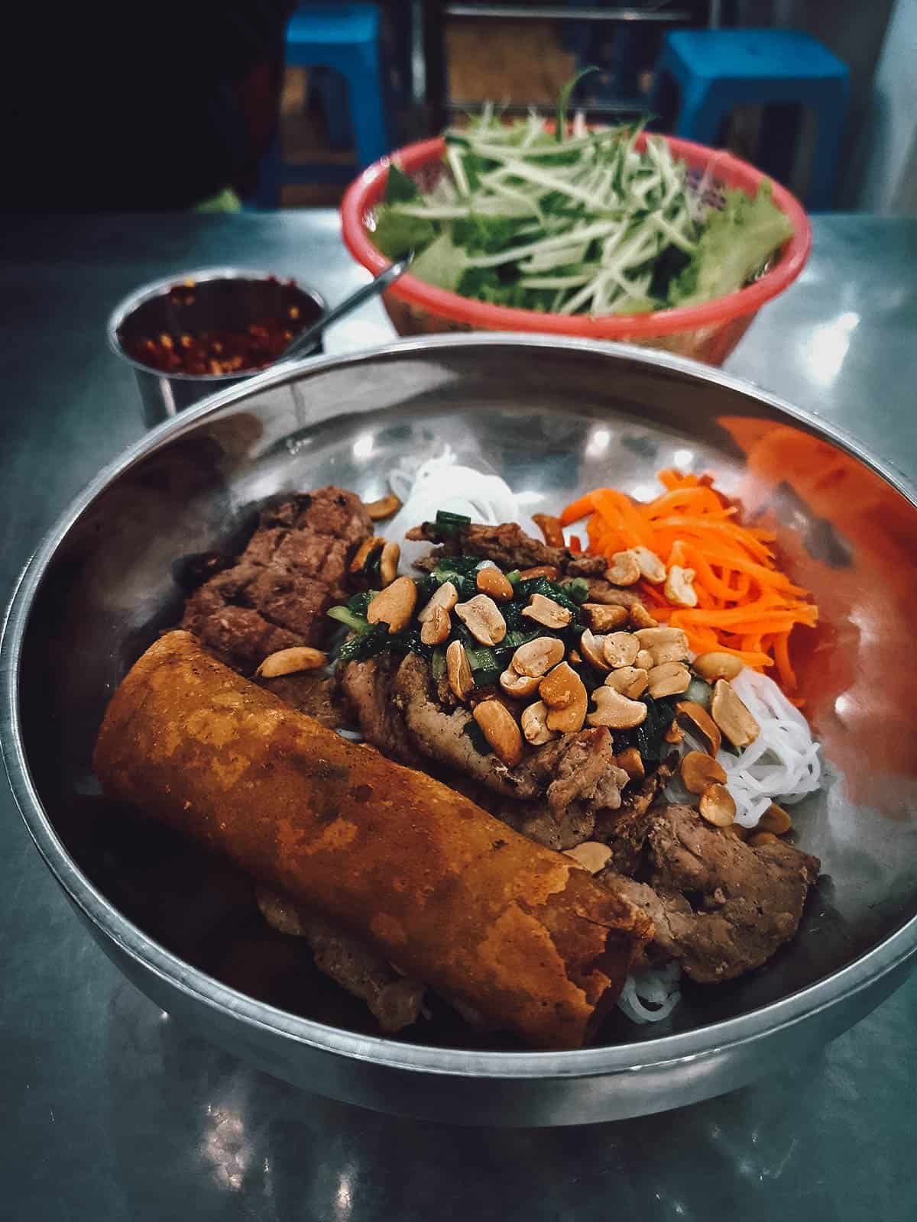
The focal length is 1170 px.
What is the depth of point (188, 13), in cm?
56.8
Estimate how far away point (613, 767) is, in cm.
28.5
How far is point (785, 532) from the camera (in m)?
0.358
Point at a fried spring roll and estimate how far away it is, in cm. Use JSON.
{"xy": [368, 847], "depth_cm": 26.0}
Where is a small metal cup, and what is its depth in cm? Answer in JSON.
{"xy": [196, 317], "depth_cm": 43.9}
